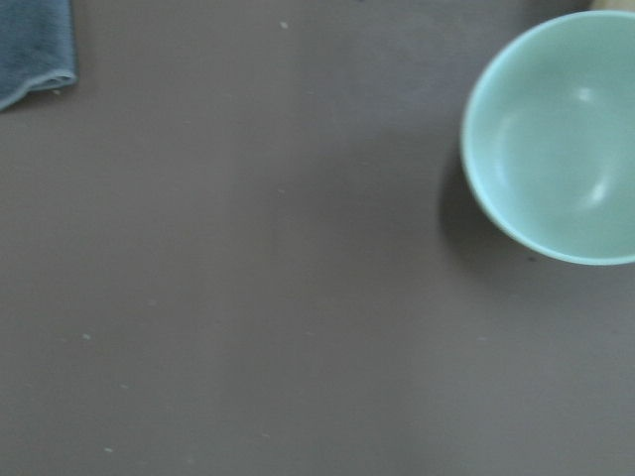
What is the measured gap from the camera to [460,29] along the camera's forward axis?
0.307m

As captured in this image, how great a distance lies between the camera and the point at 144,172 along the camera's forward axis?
33.4cm

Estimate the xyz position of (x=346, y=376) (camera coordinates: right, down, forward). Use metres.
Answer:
(0.018, 0.092, 0.300)

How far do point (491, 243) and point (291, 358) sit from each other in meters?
0.151

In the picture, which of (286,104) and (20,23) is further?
(20,23)

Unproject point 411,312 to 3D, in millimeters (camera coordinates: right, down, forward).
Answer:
(60, 49, 297)

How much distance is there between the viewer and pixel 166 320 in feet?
1.057

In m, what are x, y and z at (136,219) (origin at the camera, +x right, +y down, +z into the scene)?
(-0.132, -0.012, 0.332)

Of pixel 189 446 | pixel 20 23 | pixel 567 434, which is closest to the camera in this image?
pixel 567 434

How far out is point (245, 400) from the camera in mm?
309

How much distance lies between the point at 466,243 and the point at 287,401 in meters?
0.157

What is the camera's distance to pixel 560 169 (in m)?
0.287

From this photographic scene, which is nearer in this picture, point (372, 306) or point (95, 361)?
point (372, 306)

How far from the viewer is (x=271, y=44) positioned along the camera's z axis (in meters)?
0.326

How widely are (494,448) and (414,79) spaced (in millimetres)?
242

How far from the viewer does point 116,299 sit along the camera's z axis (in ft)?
1.080

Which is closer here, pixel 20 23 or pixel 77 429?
pixel 77 429

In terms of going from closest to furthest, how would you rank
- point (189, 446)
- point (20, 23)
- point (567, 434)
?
1. point (567, 434)
2. point (189, 446)
3. point (20, 23)

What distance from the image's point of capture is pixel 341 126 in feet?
1.030

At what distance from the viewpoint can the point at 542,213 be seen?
28.5 centimetres

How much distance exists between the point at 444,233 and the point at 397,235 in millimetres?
31

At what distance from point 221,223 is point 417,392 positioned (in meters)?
0.172

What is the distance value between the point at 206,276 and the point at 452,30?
0.777 ft
